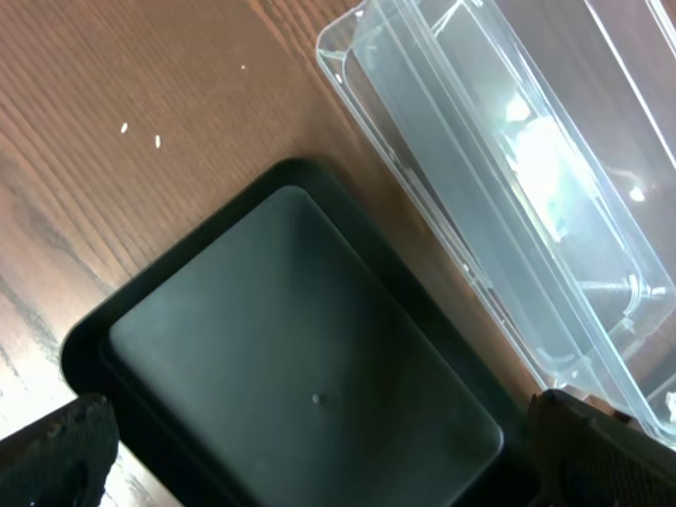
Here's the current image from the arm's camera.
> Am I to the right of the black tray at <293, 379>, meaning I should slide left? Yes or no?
Yes
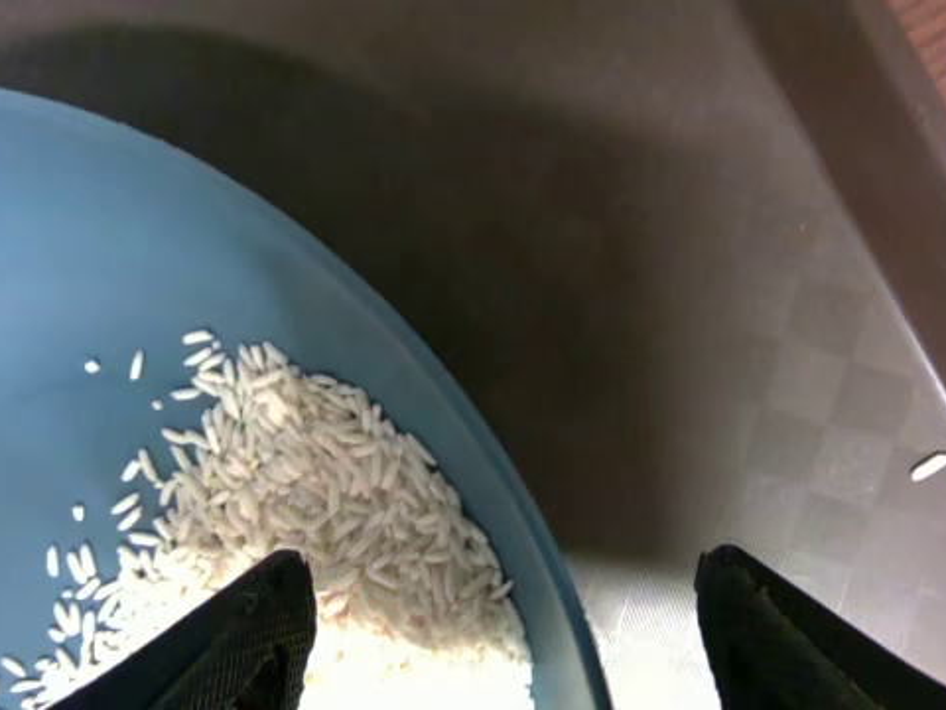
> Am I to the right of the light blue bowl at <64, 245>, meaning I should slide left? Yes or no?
Yes
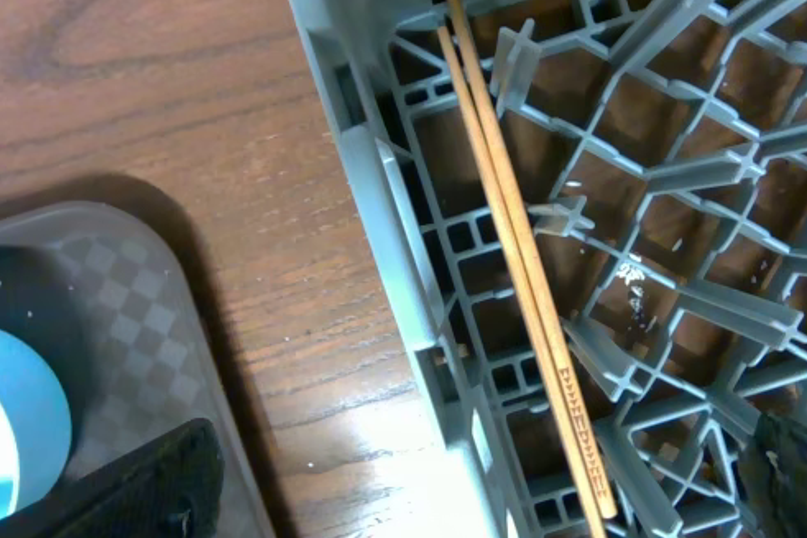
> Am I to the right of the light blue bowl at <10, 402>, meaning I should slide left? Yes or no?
Yes
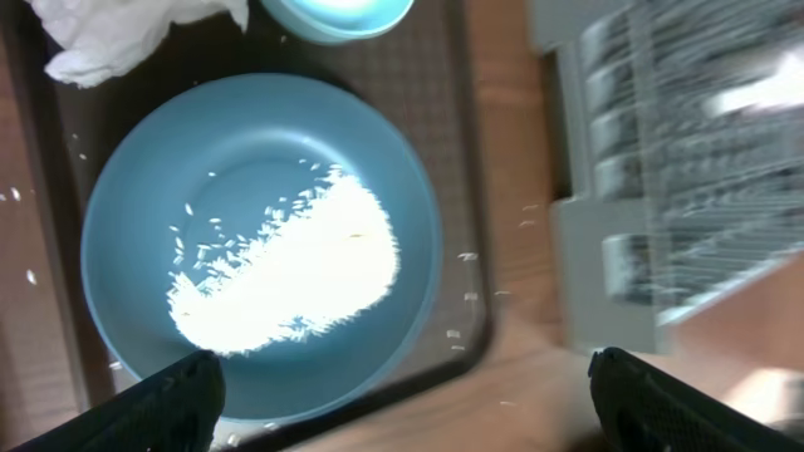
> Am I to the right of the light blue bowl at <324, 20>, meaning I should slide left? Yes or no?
Yes
